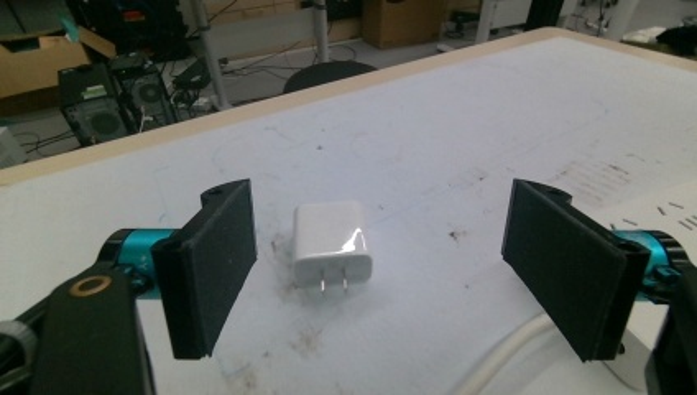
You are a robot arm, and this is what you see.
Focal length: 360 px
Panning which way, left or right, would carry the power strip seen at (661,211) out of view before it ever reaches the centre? left
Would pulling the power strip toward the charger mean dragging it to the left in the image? yes
